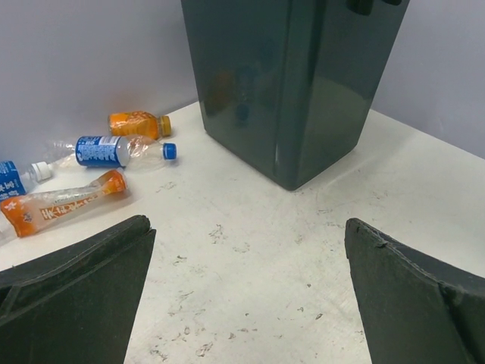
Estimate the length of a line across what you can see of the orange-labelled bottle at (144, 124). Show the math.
Actual size ≈ 11.8 cm
Edge pixels: (108, 121), (171, 127)
Apparent size = √((171 - 108)² + (127 - 121)²) = 63 px
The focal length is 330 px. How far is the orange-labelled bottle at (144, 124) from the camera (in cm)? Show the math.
Depth = focal length × actual size / apparent size = 330 × 11.8 / 63 = 61.8 cm
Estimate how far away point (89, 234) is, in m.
0.50
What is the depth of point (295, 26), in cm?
37.7
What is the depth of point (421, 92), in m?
0.74
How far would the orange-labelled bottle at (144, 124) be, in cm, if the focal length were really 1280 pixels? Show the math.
Depth = focal length × actual size / apparent size = 1280 × 11.8 / 63 = 239.7 cm
